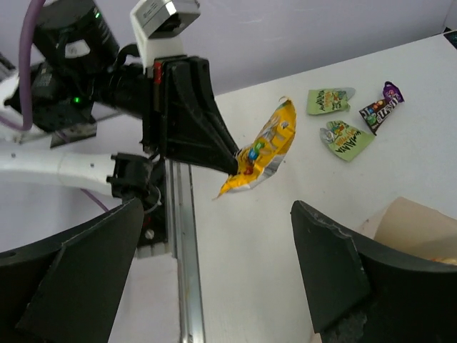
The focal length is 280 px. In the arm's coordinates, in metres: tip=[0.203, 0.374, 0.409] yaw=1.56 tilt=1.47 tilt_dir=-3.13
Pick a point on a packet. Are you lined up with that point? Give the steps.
Packet: at (259, 160)
Where the gripper would land, going straight down: (271, 309)
Gap right in the picture ~ 0.019 m, ignoring height (the point only appears left of the landing spot because of the viewpoint)
Gap up in the picture ~ 0.080 m
Picture right, in the arm's axes = (cos(yaw), sin(yaw)) = (cos(1.56), sin(1.56)) = (0.011, 1.000)
Picture up, in the arm's axes = (-sin(yaw), cos(yaw)) = (-1.000, 0.011)
Move = gap right * picture right + gap up * picture up = 0.019 * (0.011, 1.000) + 0.080 * (-1.000, 0.011) = (-0.080, 0.020) m
Target = tip + move = (0.203, 0.374) + (-0.080, 0.020) = (0.123, 0.394) m
Length of the move = sqrt((-0.080)**2 + 0.020**2) = 0.082 m
Lined up (within 0.02 m)? 0.082 >= 0.02, so no
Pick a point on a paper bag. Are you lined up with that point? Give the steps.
Paper bag: at (413, 229)
Where the gripper would land, going straight down: (271, 309)
Gap right in the picture ~ 0.153 m
Gap up in the picture ~ 0.033 m
Picture right, in the arm's axes = (cos(yaw), sin(yaw)) = (cos(1.56), sin(1.56)) = (0.011, 1.000)
Picture up, in the arm's axes = (-sin(yaw), cos(yaw)) = (-1.000, 0.011)
Move = gap right * picture right + gap up * picture up = 0.153 * (0.011, 1.000) + 0.033 * (-1.000, 0.011) = (-0.031, 0.153) m
Target = tip + move = (0.203, 0.374) + (-0.031, 0.153) = (0.172, 0.527) m
Length of the move = sqrt((-0.031)**2 + 0.153**2) = 0.156 m
Lined up (within 0.02 m)? 0.156 >= 0.02, so no
